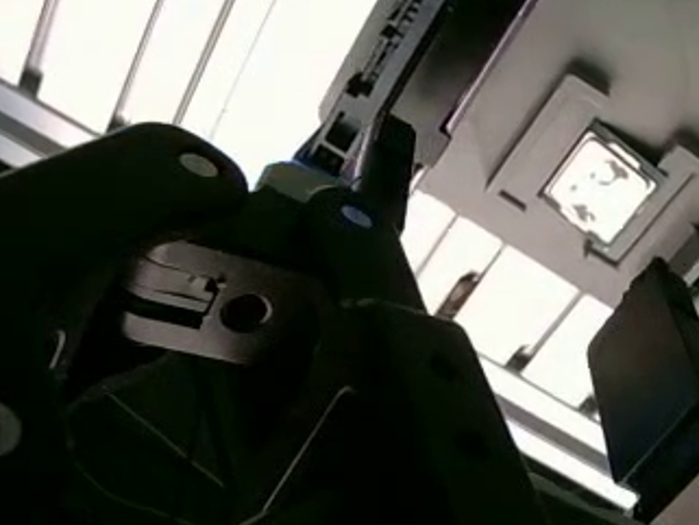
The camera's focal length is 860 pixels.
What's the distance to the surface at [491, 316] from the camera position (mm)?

Depth: 378 mm.

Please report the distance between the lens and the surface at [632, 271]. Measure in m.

I'd say 0.335 m.

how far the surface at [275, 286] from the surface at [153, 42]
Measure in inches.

Looks like 10.8 in.

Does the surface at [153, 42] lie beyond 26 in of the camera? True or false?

False.

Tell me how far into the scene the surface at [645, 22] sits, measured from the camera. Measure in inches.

Around 11.7 in.

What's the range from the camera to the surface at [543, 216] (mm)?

338 mm or so.

